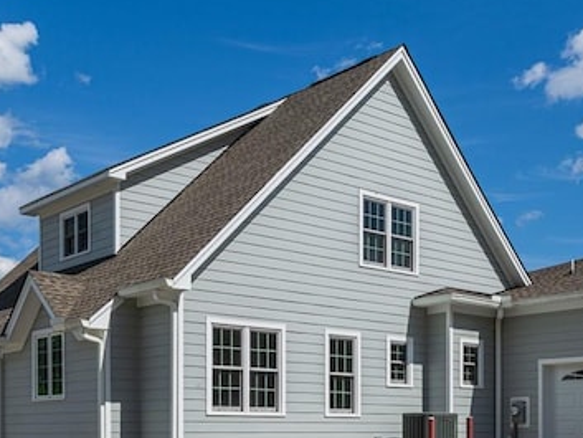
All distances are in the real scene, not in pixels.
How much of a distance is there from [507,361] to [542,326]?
1198 mm

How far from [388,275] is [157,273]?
5.54m

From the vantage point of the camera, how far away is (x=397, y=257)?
21699 millimetres

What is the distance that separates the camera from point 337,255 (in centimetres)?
2039

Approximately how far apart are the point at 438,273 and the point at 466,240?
1.36 meters

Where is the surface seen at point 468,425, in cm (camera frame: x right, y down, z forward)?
(354, 413, 2045)

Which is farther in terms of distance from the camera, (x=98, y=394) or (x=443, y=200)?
(x=443, y=200)

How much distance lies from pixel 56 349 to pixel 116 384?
2.23 metres

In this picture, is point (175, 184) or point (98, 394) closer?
point (98, 394)

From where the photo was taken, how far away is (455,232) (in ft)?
75.4

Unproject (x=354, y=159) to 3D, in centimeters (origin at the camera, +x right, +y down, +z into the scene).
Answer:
(129, -122, 2099)

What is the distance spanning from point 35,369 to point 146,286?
13.9 ft

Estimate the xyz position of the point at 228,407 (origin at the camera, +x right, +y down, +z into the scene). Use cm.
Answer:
(-110, 330, 1804)

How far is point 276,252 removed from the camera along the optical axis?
19.3 meters

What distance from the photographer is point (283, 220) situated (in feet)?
63.9

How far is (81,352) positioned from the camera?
18516mm

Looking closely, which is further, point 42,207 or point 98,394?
point 42,207

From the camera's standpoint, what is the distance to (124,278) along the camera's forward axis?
61.0ft

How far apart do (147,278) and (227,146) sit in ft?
18.9

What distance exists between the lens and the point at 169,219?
20.6 meters

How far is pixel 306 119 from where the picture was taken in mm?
21332
